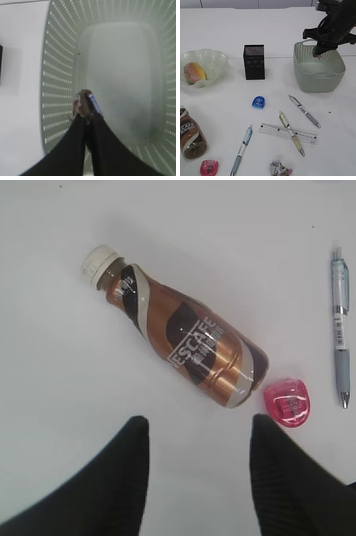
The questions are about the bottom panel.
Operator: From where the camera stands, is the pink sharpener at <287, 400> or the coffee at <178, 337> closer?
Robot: the coffee
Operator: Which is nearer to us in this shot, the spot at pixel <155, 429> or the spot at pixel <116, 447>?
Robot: the spot at pixel <116, 447>
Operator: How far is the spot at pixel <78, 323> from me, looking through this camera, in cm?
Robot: 32.4cm
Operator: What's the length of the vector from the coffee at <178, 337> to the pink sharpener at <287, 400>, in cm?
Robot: 12.1cm
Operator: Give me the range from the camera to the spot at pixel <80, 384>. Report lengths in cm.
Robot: 32.7cm
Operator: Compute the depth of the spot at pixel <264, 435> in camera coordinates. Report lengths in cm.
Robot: 10.2cm
